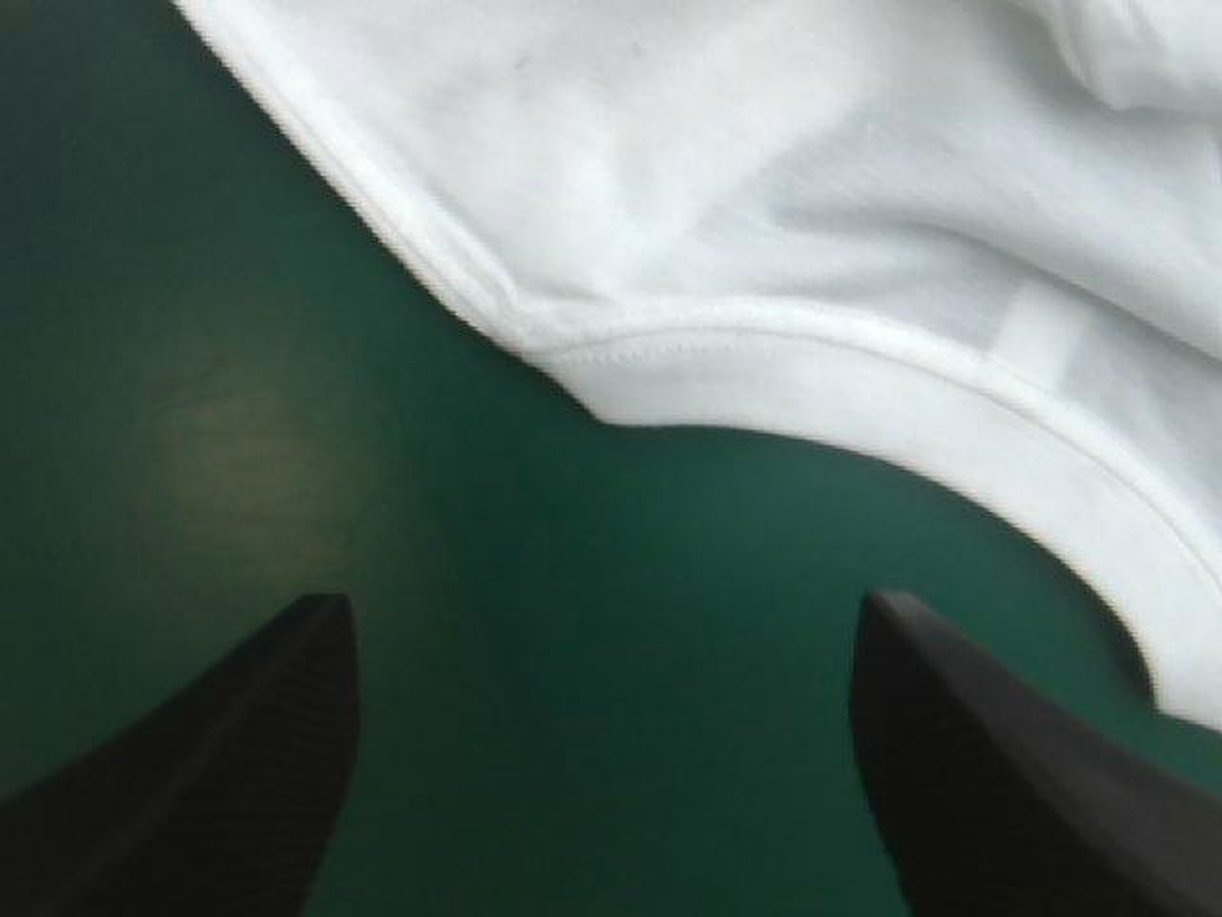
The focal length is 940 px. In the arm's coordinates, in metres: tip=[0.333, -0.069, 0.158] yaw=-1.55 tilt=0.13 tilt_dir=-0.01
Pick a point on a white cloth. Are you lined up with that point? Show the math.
White cloth: at (909, 234)
Going straight down, the gripper lands at: (607, 491)
Error right in the image ≈ 0.056 m
Error up in the image ≈ 0.049 m
Image right, in the arm's axes = (cos(yaw), sin(yaw)) = (cos(-1.55), sin(-1.55)) = (0.021, -1.000)
Image up, in the arm's axes = (-sin(yaw), cos(yaw)) = (1.000, 0.021)
Move = error right * image right + error up * image up = 0.056 * (0.021, -1.000) + 0.049 * (1.000, 0.021) = (0.050, -0.055) m
Goal = tip + move = (0.333, -0.069) + (0.050, -0.055) = (0.383, -0.124) m
Length of the move = sqrt(0.050^2 + (-0.055)^2) = 0.074 m
Lined up (within 0.02 m)? 0.074 >= 0.02, so no
